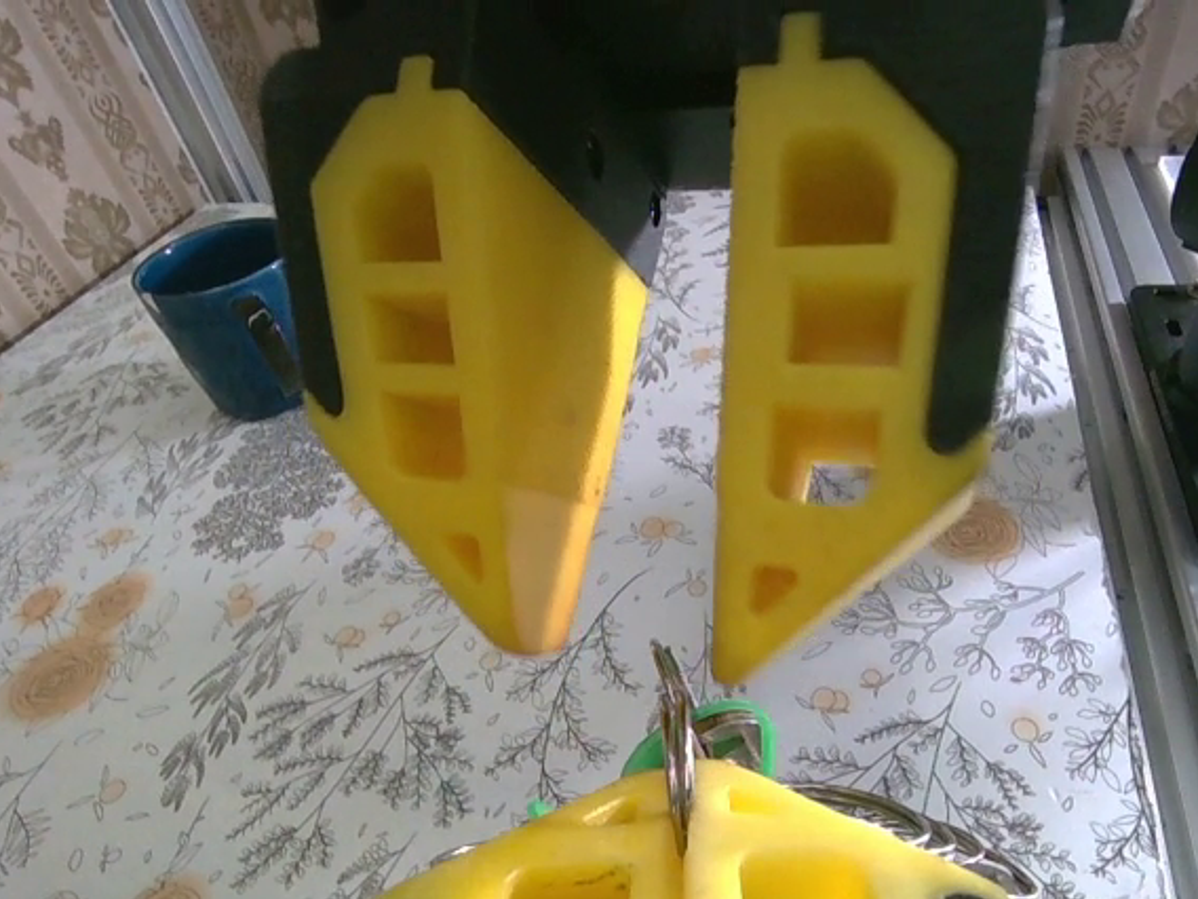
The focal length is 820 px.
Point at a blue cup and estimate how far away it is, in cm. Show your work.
Location: (256, 364)
Opposite edges: (200, 230), (234, 417)
Size in pixels = √((234 − 200)² + (417 − 230)²) = 190 px
Real size ≈ 11.0 cm
Distance = focal length × real size / size in pixels = 820 × 11.0 / 190 = 47.5 cm
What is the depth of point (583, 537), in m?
0.114
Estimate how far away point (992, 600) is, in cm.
32.5
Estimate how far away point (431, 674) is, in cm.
33.2
